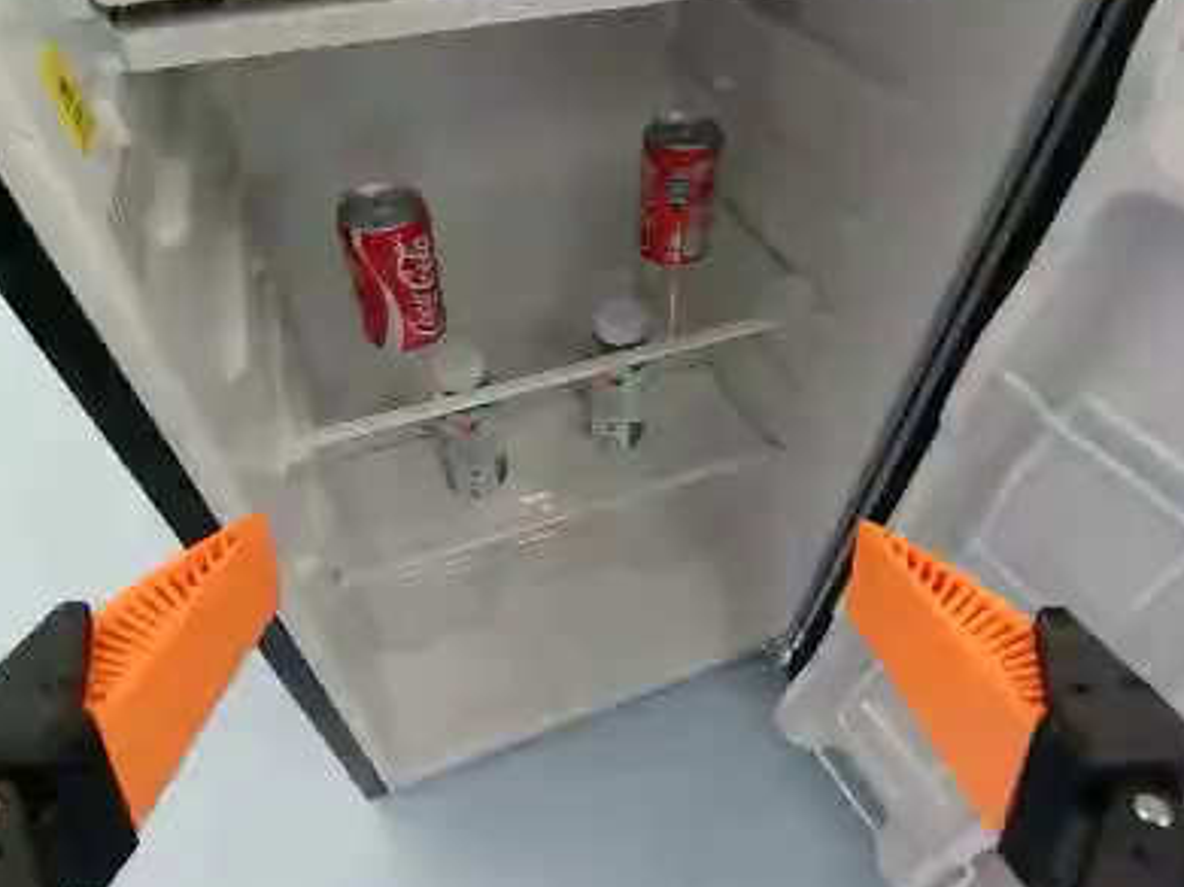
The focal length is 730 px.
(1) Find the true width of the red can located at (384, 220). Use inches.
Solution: ~2.2 inches
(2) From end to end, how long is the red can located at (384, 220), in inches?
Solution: ~4.3 inches
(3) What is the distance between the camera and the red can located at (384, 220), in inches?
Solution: ~17.5 inches
